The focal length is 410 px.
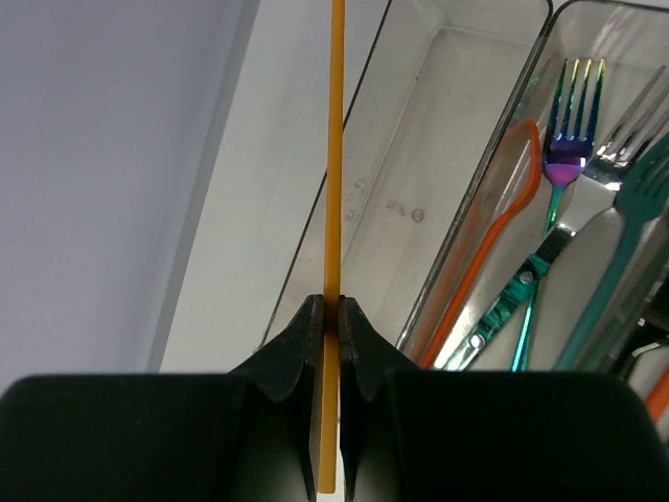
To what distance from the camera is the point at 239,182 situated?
34.2 centimetres

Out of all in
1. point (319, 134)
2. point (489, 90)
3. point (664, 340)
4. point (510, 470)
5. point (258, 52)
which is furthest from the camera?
point (258, 52)

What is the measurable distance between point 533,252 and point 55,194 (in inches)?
12.98

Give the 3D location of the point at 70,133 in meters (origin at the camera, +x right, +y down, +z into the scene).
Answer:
(-0.189, -0.084, 0.295)

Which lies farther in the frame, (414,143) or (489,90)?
(414,143)

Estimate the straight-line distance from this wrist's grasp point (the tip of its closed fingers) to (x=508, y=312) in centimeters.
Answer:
12.4

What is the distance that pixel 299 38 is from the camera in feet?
1.007

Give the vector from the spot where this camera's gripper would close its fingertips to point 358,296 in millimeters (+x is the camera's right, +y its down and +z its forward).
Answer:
(19, 12, 138)

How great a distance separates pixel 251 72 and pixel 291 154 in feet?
0.265

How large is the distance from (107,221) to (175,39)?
160mm

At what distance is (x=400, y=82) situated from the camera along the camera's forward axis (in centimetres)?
26.6

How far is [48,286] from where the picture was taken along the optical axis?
1.073 feet

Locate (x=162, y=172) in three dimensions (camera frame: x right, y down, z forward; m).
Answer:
(-0.151, -0.069, 0.369)

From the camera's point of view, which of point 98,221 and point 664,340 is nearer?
point 664,340

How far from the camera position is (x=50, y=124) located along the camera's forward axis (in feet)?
0.927

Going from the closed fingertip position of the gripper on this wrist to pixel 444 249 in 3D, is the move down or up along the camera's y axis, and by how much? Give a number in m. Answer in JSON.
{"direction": "up", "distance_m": 0.021}

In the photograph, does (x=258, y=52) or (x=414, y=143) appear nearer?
(x=414, y=143)

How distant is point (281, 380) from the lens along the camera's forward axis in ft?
0.249

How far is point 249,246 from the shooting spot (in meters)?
0.339

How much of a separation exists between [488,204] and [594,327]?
0.085 metres

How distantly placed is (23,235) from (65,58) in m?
0.129

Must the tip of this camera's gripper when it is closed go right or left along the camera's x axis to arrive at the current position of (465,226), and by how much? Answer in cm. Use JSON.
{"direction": "right", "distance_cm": 7.8}

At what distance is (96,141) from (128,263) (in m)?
0.116

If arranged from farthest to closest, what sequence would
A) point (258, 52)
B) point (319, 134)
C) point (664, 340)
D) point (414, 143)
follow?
point (258, 52), point (319, 134), point (414, 143), point (664, 340)

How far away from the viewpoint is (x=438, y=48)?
0.830 ft

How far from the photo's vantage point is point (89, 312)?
36.5cm

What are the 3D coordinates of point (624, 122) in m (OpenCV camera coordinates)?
(0.148, -0.063, 0.204)
